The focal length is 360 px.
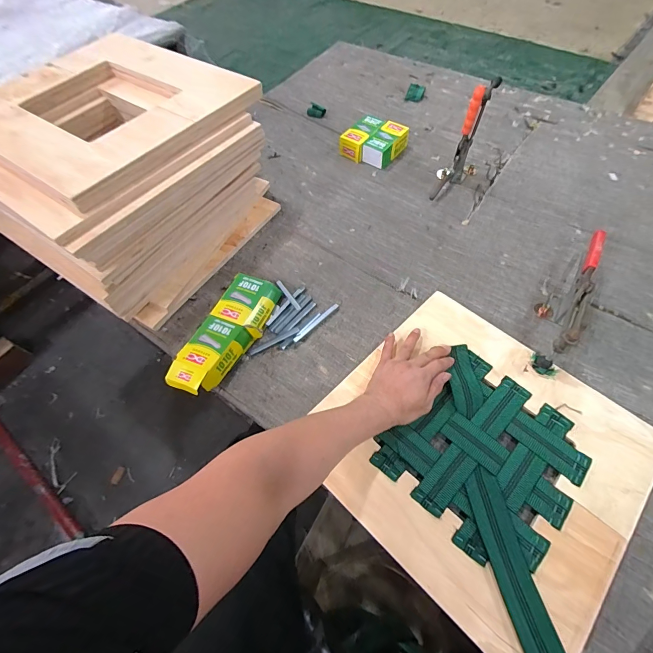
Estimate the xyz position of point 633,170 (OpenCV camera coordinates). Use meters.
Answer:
(0.733, -0.372, 0.848)

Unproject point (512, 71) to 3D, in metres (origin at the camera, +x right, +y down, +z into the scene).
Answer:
(1.081, -1.484, 2.064)

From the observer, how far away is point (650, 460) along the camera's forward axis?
51.3cm

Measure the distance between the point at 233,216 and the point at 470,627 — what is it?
0.804m

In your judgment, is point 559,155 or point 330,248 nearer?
point 330,248

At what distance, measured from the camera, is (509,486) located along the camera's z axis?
507 mm

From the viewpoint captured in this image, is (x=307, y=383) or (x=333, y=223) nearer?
(x=307, y=383)

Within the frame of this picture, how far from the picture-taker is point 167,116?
1.994ft

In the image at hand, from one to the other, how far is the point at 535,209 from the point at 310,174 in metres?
0.538

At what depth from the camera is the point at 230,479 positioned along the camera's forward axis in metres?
0.319

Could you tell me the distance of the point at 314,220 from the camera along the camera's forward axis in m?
0.827

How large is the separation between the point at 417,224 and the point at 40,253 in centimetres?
78.8

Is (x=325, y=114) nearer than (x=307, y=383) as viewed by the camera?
No

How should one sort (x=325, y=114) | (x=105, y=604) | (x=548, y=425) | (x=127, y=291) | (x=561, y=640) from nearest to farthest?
1. (x=105, y=604)
2. (x=561, y=640)
3. (x=548, y=425)
4. (x=127, y=291)
5. (x=325, y=114)

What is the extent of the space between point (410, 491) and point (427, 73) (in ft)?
3.992

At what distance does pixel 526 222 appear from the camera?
2.572 feet

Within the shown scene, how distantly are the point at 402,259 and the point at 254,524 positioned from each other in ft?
1.906

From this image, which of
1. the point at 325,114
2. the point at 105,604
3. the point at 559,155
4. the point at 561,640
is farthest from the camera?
the point at 325,114

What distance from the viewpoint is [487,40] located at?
2.174 meters

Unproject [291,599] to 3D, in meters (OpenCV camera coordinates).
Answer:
(-0.047, 0.363, 0.474)

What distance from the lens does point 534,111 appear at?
3.229ft

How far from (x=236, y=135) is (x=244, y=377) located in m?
0.443

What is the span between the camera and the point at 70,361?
4.264 ft
